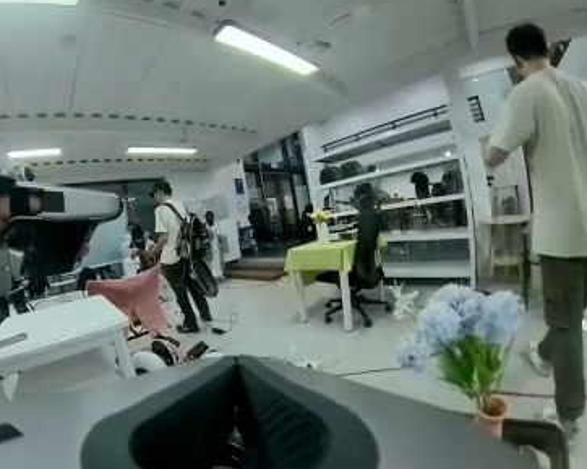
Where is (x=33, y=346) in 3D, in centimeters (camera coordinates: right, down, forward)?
(-83.7, 38.4, 47.8)

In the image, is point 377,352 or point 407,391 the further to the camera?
point 377,352

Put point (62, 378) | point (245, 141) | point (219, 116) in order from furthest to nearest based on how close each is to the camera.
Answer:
point (245, 141) → point (219, 116) → point (62, 378)

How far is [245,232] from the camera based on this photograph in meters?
5.44

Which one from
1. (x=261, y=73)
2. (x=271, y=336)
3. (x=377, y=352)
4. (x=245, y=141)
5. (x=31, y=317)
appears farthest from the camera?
(x=245, y=141)

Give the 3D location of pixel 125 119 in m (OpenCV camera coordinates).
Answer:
(-2.231, -1.633, 2.664)

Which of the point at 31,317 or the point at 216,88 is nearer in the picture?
the point at 31,317

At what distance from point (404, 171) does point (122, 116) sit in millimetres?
3625

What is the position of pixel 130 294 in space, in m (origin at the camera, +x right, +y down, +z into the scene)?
(-1.189, 0.455, 1.518)

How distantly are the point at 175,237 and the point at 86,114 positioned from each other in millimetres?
2064

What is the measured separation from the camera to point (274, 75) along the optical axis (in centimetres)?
273.8

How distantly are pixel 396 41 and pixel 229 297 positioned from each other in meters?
3.98

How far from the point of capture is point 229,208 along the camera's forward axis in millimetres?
5379

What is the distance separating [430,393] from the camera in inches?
47.23

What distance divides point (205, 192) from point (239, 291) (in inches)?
101.70

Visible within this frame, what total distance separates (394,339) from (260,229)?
4.08m

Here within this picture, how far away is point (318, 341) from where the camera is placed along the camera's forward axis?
197.3 cm

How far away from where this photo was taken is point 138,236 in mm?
2379

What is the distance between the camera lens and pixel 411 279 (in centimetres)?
310.5

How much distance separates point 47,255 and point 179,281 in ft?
8.00

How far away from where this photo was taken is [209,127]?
3.76 meters

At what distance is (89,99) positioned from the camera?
1969 mm
